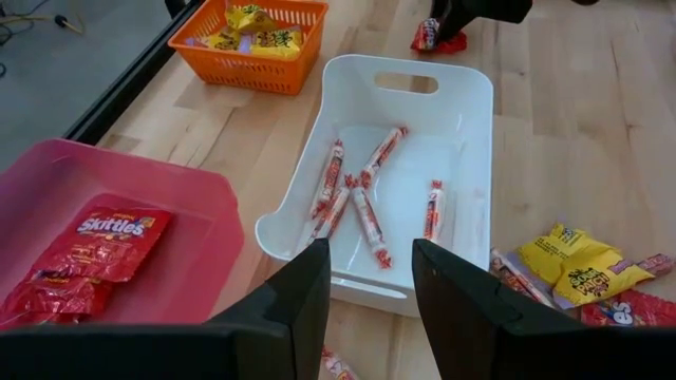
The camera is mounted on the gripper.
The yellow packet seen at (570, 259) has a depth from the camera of 24 cm.
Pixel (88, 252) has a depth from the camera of 27 cm.
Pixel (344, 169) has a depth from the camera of 32 cm.
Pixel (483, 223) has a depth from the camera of 20 cm.
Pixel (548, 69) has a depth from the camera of 39 cm.
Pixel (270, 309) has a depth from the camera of 6 cm.
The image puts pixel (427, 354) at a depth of 24 cm.
